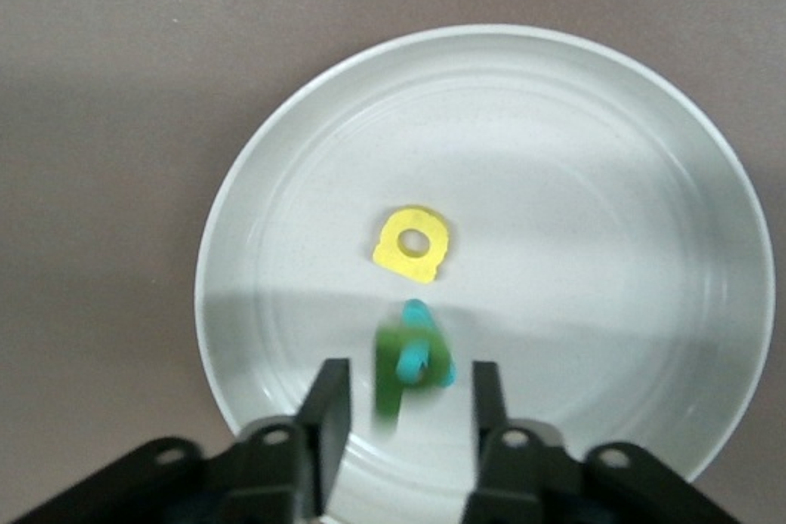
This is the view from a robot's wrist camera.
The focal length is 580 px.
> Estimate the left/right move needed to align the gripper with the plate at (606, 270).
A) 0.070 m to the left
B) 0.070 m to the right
B
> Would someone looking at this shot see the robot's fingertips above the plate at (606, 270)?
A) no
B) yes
A
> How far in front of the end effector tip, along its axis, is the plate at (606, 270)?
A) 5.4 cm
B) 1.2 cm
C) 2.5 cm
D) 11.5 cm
A
